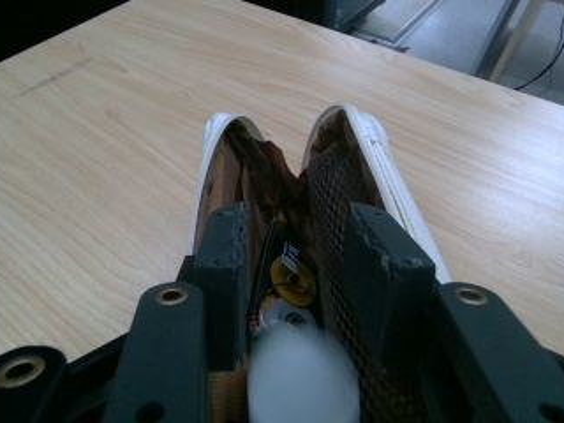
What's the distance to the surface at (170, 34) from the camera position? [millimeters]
426
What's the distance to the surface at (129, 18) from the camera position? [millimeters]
448
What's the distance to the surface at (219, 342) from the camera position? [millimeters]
76
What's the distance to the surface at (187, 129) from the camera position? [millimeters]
325
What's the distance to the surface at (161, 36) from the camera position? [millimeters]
424
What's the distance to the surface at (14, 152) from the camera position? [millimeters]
306
